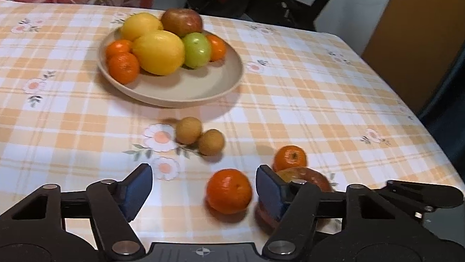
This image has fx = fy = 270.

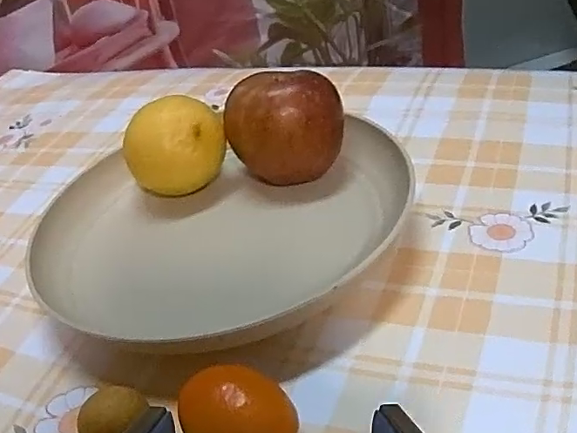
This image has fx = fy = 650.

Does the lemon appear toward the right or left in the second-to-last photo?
left
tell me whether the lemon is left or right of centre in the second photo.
left
